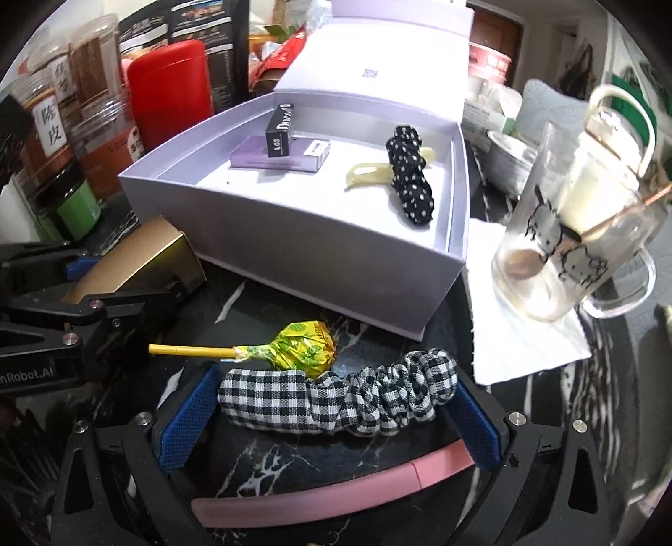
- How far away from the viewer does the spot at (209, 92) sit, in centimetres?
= 22.4
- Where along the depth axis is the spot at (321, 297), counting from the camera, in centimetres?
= 13.4
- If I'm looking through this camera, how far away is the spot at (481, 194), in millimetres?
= 222
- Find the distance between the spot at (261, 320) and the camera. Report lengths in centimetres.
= 13.2
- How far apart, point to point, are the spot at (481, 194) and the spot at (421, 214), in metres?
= 0.118
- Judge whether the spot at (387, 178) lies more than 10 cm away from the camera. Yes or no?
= Yes
